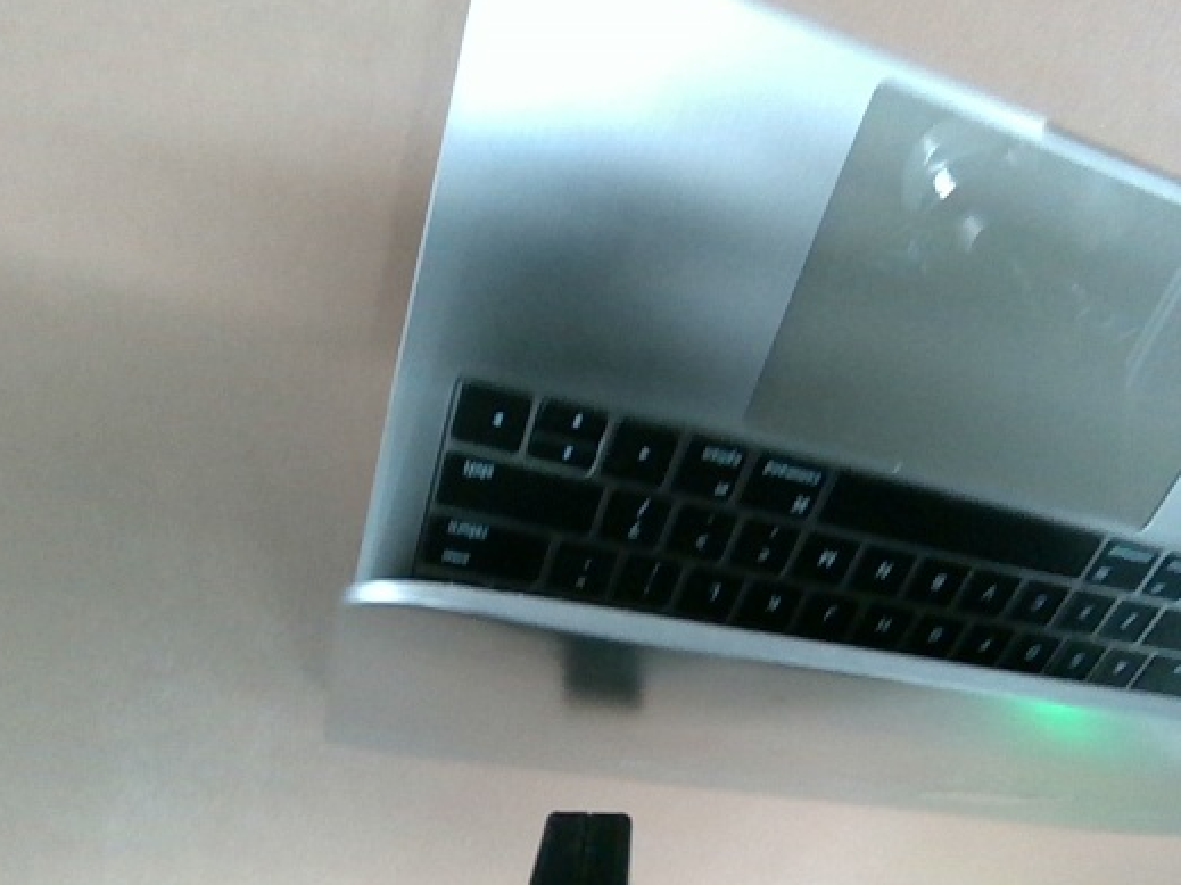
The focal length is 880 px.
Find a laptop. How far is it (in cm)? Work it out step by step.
Pixel: (820, 376)
Endpoints: (827, 693), (956, 84)
Size in the image = √((956 − 827)² + (693 − 84)²) = 623 px
True size ≈ 16.6 cm
Depth = focal length × true size / size in the image = 880 × 16.6 / 623 = 23.4 cm
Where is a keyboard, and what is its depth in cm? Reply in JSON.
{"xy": [560, 499], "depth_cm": 22.7}
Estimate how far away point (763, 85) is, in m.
0.18
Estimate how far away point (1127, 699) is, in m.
0.28
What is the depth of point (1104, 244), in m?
0.22
